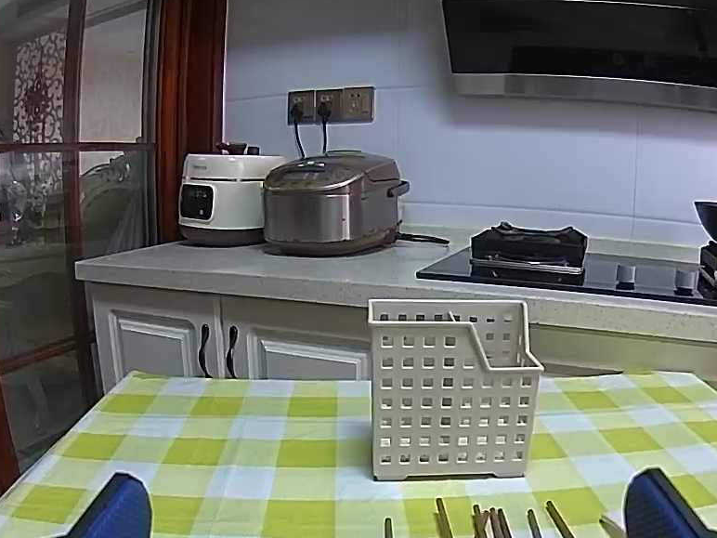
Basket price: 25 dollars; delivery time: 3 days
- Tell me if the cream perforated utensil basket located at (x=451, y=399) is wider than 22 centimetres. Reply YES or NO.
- NO
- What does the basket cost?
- 25 dollars
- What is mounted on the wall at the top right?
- A range hood
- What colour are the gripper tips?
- The gripper tips are dark blue.
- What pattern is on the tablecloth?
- Checked squares
